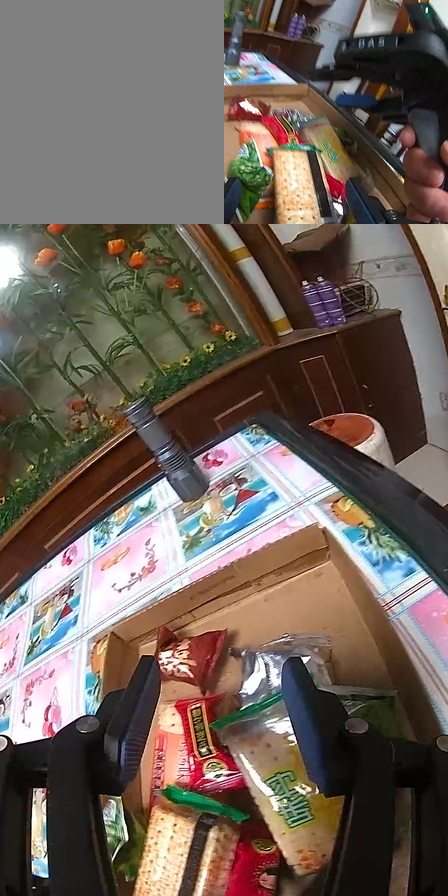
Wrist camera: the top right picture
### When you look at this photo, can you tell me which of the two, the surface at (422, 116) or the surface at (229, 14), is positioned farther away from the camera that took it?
the surface at (229, 14)

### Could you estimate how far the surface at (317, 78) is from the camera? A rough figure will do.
18 cm

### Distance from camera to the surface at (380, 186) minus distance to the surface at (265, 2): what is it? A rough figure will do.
-88 cm

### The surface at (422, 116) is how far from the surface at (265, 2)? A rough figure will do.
146 cm

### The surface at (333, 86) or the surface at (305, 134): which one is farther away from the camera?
the surface at (333, 86)

